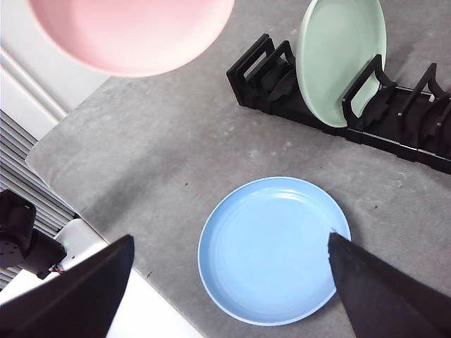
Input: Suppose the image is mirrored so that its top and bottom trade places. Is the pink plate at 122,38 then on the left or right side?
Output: Left
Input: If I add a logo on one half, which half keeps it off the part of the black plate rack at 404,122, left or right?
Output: Left
